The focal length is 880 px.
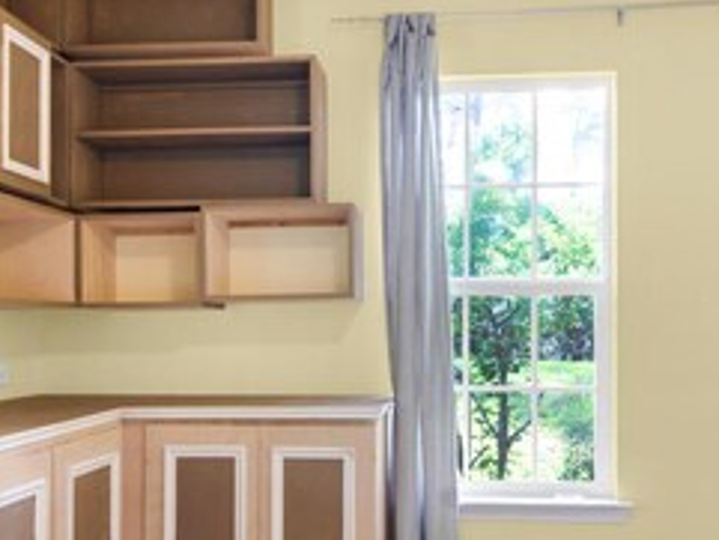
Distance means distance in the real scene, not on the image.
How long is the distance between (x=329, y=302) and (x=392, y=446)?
0.59 m

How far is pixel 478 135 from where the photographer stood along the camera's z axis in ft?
11.1

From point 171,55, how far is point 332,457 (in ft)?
5.04

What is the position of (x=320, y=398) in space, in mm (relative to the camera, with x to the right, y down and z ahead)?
(-135, 462, 3152)

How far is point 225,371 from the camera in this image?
337 cm

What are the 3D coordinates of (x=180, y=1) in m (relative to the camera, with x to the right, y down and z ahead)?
(-0.67, -1.01, 3.37)

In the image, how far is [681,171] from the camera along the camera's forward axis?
319 centimetres

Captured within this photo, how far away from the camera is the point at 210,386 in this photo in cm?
338

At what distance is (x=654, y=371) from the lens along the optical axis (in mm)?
3172

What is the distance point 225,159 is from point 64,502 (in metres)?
1.44

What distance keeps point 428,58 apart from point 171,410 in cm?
153

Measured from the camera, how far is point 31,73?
9.46 feet

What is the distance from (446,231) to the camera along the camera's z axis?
3243 millimetres

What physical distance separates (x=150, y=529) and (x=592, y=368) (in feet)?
5.51

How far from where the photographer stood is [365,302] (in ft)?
10.8

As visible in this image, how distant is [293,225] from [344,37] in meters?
0.73

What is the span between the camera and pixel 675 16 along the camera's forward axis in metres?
3.21

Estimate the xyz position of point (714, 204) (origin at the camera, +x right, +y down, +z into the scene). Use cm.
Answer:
(128, -23, 317)
